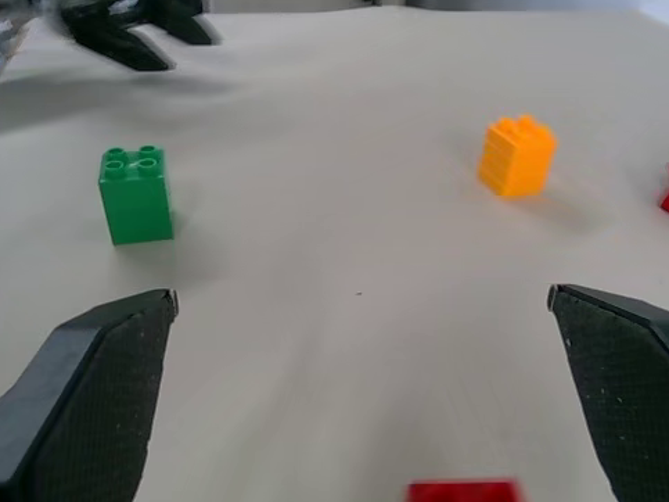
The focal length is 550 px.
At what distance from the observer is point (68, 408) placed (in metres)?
0.061

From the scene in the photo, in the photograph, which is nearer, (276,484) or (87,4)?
(276,484)

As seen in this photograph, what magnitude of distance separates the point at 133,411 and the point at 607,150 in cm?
38.8

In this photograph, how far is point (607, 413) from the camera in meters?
0.083

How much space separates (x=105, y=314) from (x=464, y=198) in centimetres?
27.3

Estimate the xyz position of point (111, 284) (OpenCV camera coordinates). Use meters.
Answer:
(-0.104, 0.016, 0.255)

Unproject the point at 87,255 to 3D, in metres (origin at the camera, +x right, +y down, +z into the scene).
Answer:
(-0.123, 0.002, 0.273)

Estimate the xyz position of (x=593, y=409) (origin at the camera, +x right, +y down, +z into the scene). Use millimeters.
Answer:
(42, 26, 88)

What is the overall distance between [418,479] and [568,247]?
6.54 inches

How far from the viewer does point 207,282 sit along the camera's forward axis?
0.847 ft

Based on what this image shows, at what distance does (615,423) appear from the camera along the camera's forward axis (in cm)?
8.0

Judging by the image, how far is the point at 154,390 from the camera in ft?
0.298

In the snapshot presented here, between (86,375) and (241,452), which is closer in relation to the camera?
(86,375)

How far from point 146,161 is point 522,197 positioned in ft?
0.708

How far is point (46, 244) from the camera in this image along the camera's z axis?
280mm

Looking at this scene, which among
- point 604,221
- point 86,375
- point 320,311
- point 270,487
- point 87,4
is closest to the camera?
point 86,375

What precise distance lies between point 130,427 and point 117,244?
0.219m

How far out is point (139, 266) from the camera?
26.6 centimetres

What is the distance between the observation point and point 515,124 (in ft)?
1.094

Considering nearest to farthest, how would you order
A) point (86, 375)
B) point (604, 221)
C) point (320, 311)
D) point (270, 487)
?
1. point (86, 375)
2. point (270, 487)
3. point (320, 311)
4. point (604, 221)

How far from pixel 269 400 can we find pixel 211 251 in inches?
3.93

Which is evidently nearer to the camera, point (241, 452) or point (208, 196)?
point (241, 452)

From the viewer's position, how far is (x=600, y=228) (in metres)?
0.305
